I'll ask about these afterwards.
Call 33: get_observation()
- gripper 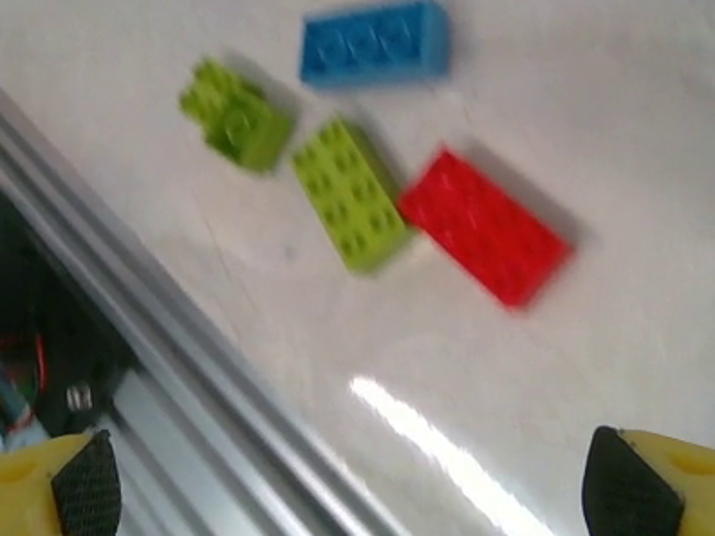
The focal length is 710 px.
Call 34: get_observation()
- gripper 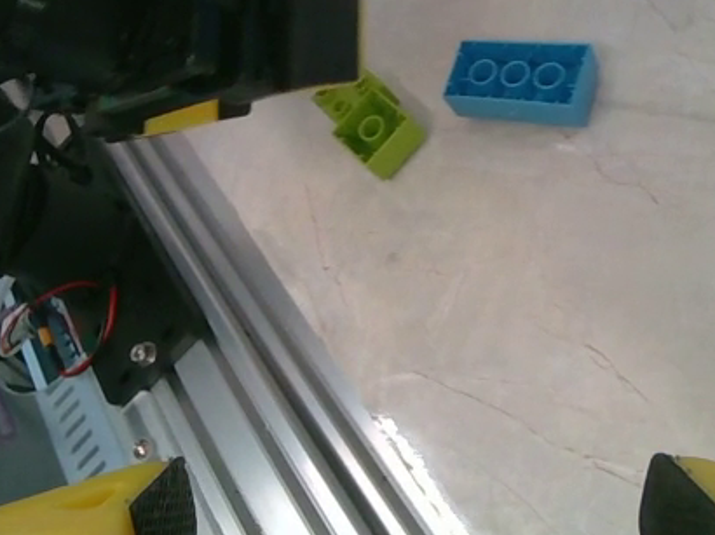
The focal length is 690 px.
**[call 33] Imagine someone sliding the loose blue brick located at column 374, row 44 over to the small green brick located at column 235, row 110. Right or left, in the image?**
Left.

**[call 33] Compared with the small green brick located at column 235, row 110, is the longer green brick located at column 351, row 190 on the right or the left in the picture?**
Right.

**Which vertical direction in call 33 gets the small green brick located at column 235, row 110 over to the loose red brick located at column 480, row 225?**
Down.

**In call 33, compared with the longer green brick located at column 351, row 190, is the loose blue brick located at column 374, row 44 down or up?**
Up.

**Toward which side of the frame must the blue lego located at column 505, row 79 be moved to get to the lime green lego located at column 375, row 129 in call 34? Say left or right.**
Left.

